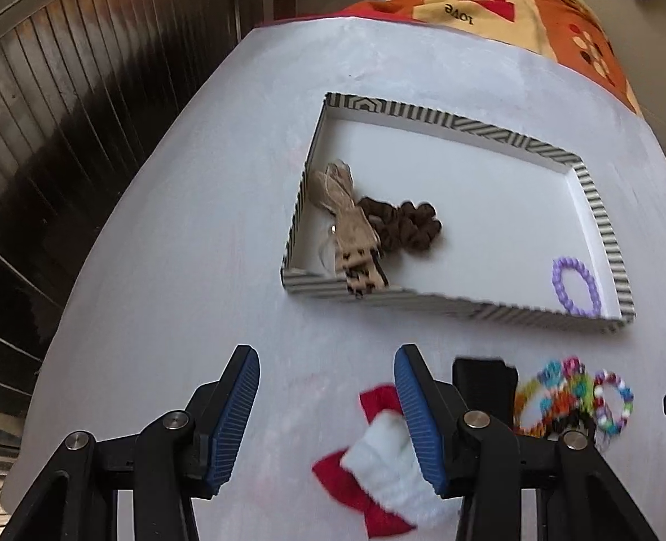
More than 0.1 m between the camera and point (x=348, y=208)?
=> Yes.
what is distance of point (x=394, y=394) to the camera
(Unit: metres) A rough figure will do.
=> 0.22 m.
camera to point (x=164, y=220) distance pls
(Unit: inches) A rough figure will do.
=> 11 in.
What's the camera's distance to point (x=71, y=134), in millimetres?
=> 298 mm.
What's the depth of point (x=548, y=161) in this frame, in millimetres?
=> 361 mm.
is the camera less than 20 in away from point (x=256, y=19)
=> No.
